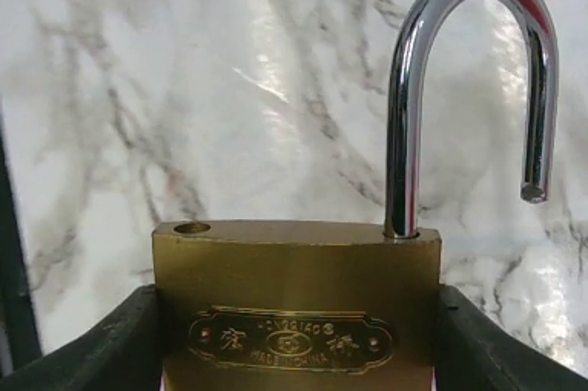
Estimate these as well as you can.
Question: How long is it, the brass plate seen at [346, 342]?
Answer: 1.9 in.

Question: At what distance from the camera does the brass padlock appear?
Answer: 5.4 in.

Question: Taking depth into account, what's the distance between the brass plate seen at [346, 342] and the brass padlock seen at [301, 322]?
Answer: 0.4 in.

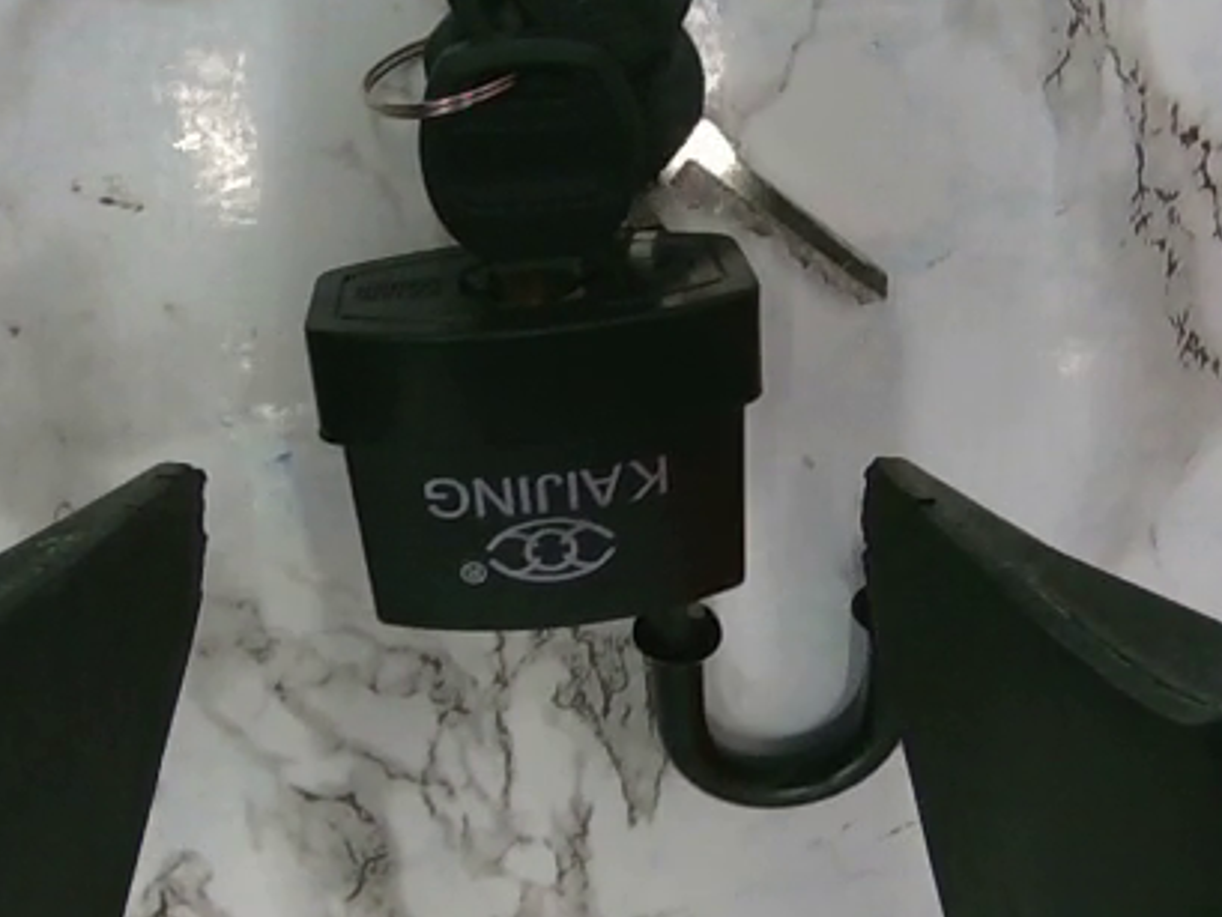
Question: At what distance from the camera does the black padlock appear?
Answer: 5.7 in.

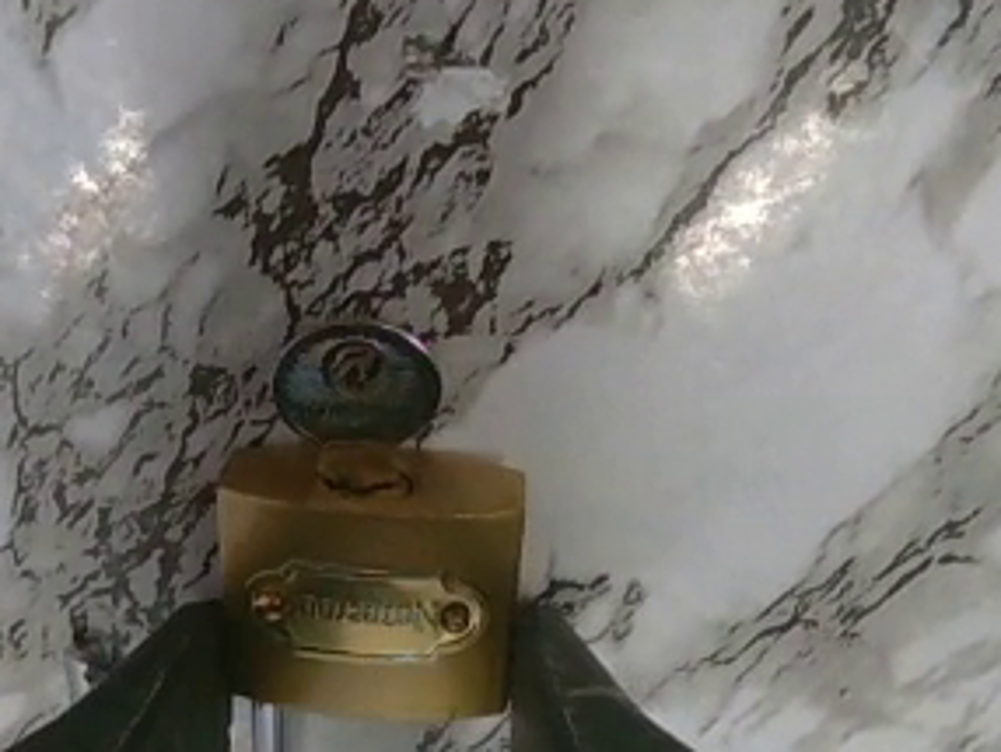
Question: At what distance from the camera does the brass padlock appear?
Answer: 5.2 in.

